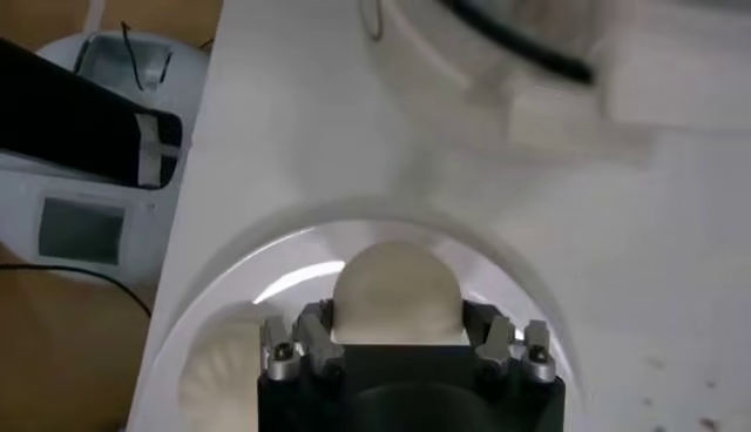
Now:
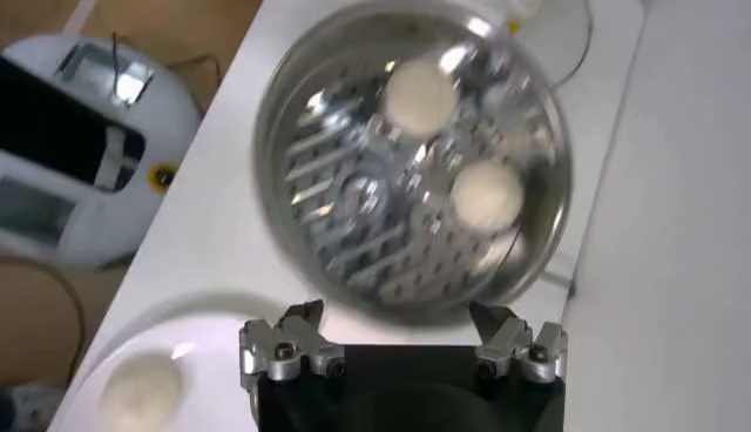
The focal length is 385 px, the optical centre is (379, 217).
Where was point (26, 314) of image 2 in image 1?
[111, 350]
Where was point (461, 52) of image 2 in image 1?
out of view
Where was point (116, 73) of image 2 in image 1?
[133, 58]
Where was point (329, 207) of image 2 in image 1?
out of view
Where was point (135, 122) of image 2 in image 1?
[165, 104]
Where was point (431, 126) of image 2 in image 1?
out of view
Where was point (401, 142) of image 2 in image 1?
out of view
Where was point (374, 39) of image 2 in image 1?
out of view
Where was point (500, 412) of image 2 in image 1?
on the gripper
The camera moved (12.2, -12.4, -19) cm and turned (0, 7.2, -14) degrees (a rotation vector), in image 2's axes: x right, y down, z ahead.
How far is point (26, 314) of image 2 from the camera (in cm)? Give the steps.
Match in image 1: (111, 350)
Lens distortion: small
With the camera's turn undone = (111, 350) rotated by (0, -7.2, 14) degrees = (4, 282)
Shift in y = 282 − 314 = -32 px
Pixels from centre = 282 − 217 = 65 px
Depth = (focal length × move down − pixels from centre × move ahead) / shift = (385 × (-12.4) − 65 × (-19)) / (-32) = (-4774 − (-1235)) / (-32) = -3539 / (-32) = 110.6 cm
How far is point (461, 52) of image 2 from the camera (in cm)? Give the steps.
Match in image 1: out of view, so can't triangulate
Estimated depth ≈ 40.1 cm
